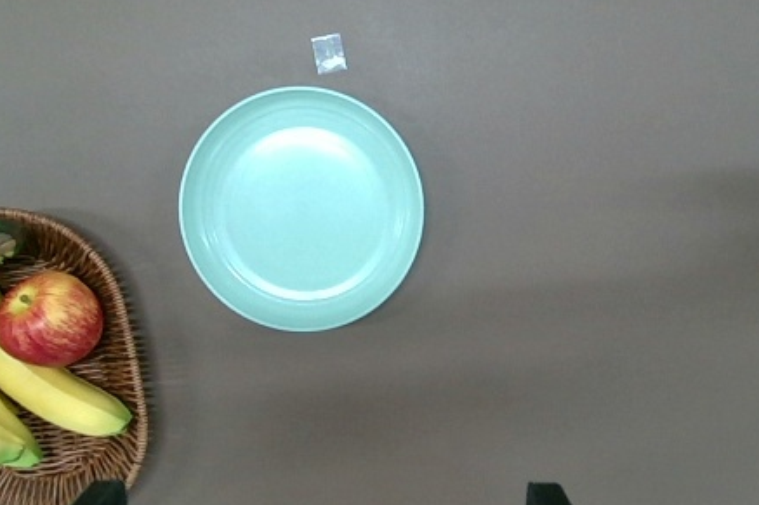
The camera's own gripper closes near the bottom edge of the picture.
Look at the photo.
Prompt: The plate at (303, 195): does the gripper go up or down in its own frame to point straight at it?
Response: Up.

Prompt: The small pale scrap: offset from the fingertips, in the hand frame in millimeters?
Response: Left: 26 mm, up: 180 mm, forward: 406 mm.

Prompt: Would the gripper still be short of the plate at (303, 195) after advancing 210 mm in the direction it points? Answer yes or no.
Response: Yes.

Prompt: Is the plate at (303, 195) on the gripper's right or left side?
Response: Left.

